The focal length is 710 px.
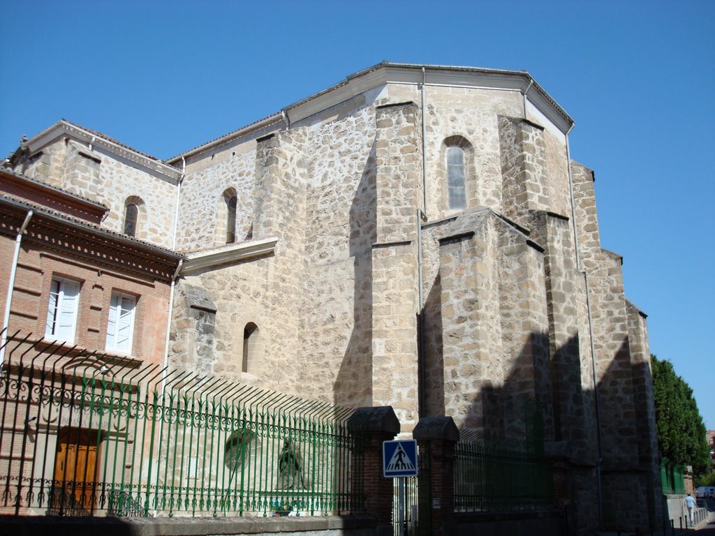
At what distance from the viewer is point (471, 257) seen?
615 inches

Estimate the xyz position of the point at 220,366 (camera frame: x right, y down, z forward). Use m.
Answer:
(-3.00, 2.15, 15.55)

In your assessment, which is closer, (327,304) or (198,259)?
(198,259)

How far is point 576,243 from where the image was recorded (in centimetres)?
2125

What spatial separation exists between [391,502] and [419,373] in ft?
22.1

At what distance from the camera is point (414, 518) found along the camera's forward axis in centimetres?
1070

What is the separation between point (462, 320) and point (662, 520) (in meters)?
9.69

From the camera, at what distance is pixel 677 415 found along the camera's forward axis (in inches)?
1518

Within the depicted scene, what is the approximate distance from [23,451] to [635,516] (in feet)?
56.0

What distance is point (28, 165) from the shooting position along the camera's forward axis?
19.5 meters

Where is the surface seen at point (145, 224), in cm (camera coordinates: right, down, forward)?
(-690, -142, 2305)

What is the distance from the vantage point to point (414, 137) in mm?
17578

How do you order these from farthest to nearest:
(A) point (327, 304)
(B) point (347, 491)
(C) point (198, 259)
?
1. (A) point (327, 304)
2. (C) point (198, 259)
3. (B) point (347, 491)

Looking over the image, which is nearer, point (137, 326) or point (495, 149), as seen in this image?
point (137, 326)

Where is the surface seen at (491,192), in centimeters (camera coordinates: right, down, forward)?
(359, -203, 1900)

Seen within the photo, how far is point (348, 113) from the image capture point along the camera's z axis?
65.0ft

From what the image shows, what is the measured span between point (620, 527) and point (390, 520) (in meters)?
11.5

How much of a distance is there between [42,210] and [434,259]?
8.76 m

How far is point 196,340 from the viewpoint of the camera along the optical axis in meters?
14.3

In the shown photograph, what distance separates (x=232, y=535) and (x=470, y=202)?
13111mm

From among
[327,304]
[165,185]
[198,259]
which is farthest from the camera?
[165,185]

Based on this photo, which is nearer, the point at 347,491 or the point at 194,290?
the point at 347,491

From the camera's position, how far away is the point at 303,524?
8281mm
